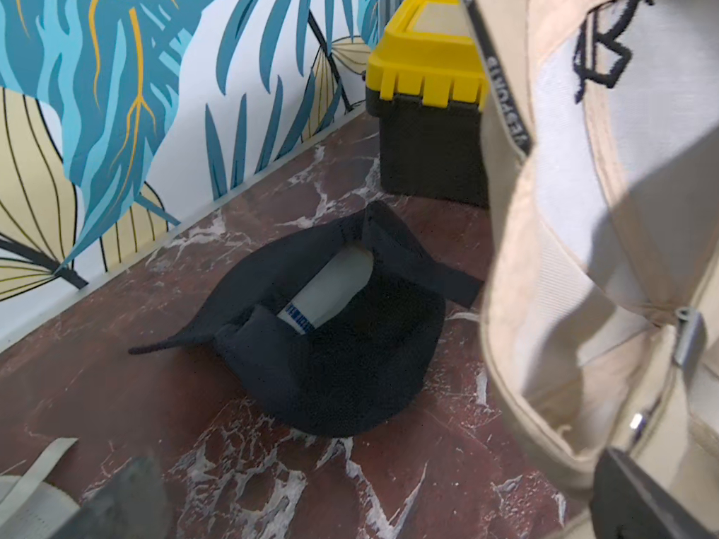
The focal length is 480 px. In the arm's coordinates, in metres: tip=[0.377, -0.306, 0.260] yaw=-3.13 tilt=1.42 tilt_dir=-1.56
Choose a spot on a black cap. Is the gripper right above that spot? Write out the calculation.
Black cap: pixel (338, 351)
Spot straight below the gripper: below the image
Error right in the image ≈ -0.027 m
Error up in the image ≈ 0.190 m
Image right, in the arm's axes = (cos(yaw), sin(yaw)) = (cos(-3.13), sin(-3.13)) = (-1.000, -0.012)
Image up, in the arm's axes = (-sin(yaw), cos(yaw)) = (0.012, -1.000)
Move = error right × image right + error up × image up = -0.027 × (-1.000, -0.012) + 0.190 × (0.012, -1.000) = (0.029, -0.190) m
New position = tip + move = (0.377, -0.306) + (0.029, -0.190) = (0.406, -0.496) m
Length of the move = √(0.029² + (-0.190)²) = 0.192 m
Lined up (within 0.02 m)? 0.192 ≥ 0.02, so no
